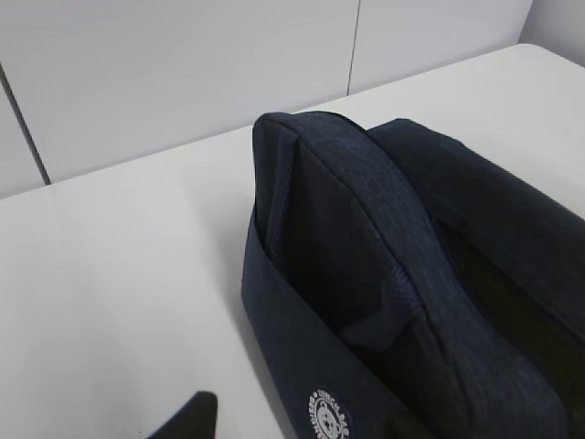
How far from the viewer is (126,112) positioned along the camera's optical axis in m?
0.476

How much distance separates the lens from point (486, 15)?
0.679 m

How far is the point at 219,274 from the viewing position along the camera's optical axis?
0.397 meters

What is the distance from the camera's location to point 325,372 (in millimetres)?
241

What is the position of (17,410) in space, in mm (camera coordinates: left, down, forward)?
(192, 144, 316)

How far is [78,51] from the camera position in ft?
1.362

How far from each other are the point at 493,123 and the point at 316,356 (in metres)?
0.439

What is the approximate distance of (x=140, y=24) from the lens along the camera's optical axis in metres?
0.428

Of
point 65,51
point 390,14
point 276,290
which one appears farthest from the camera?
point 390,14

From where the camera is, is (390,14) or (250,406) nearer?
(250,406)

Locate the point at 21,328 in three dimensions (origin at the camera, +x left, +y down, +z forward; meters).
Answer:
(0.214, 0.098, 0.358)

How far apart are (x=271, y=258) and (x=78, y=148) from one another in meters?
0.301

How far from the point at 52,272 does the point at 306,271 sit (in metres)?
0.260

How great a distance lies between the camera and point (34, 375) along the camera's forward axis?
333 mm

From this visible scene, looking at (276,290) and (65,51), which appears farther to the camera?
(65,51)

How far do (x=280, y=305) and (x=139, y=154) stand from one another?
31.7 cm

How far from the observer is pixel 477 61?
677 mm

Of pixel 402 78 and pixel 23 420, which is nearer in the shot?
pixel 23 420

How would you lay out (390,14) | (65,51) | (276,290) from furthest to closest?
(390,14) → (65,51) → (276,290)

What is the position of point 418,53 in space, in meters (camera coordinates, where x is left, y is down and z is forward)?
(-0.181, -0.217, 0.650)

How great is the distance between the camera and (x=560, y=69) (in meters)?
0.666

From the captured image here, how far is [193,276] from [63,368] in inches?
4.59

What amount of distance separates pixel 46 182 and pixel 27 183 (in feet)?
0.056
